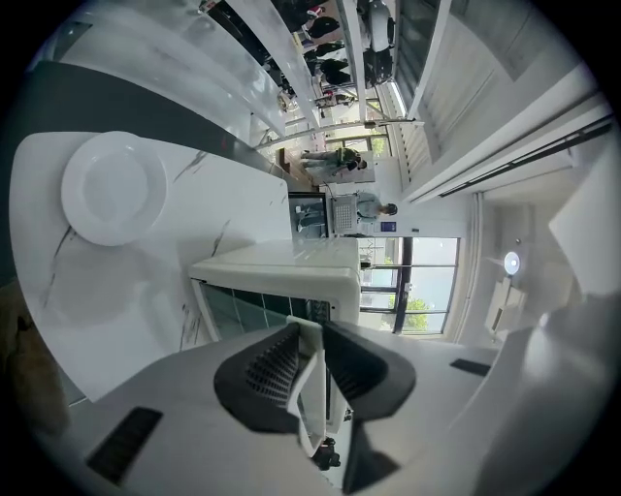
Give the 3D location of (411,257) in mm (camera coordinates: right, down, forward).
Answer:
(3338, 207, 4197)

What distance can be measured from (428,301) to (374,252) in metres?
2.720

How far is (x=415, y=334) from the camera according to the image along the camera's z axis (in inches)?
167.86

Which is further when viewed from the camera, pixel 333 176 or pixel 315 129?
pixel 333 176

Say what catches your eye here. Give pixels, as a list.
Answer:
- white plate [111,190]

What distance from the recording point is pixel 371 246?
14.880 ft

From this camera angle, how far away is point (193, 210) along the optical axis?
22.2 cm

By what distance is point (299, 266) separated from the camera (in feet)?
0.500

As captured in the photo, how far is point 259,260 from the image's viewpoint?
7.56 inches

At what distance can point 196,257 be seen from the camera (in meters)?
0.232

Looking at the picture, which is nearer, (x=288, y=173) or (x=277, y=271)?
(x=277, y=271)

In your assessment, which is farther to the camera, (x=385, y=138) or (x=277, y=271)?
(x=385, y=138)

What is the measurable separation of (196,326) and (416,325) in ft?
21.102

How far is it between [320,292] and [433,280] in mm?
5818

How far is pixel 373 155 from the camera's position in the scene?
365.6 centimetres

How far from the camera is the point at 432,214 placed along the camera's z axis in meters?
3.677

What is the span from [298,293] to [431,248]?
217.29 inches

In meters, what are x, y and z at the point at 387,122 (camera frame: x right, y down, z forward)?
(0.731, -1.196, 1.007)
